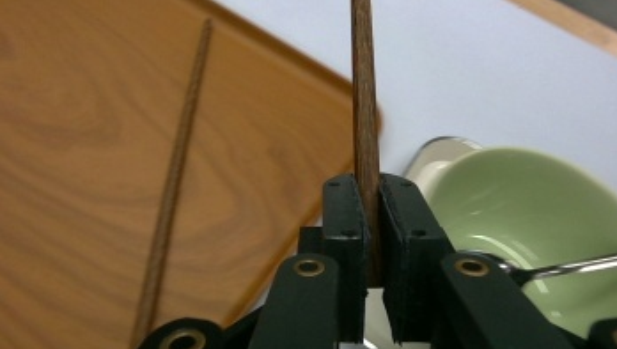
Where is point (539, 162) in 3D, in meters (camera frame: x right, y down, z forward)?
(0.117, -0.006, 0.186)

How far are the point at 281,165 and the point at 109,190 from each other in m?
0.10

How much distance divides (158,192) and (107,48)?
12.1cm

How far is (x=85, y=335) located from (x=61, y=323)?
0.51 inches

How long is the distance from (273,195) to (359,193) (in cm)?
13.1

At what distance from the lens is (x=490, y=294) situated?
6.1cm

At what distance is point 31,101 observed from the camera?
238mm

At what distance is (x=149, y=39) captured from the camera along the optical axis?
28.0 centimetres

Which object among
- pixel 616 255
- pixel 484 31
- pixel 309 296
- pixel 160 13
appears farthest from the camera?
pixel 484 31

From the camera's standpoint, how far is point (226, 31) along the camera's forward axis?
0.29 meters

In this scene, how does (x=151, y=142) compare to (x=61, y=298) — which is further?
(x=151, y=142)

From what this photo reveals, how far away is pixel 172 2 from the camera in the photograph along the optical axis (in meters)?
0.30

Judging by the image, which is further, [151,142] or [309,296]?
[151,142]

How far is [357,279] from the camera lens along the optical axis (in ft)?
0.26

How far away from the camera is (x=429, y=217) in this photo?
0.275 ft

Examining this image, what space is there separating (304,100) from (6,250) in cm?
18.4

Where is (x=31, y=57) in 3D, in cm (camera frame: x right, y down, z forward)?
(-17.7, -7.5, 25.7)

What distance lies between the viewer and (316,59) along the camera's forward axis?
0.30 metres

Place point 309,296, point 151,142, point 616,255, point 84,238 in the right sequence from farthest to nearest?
point 151,142
point 84,238
point 616,255
point 309,296

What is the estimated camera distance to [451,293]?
65 mm

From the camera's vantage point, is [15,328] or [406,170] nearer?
[15,328]

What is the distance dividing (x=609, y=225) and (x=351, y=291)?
172mm

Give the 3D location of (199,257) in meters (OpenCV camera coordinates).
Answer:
(-0.056, 0.043, 0.201)
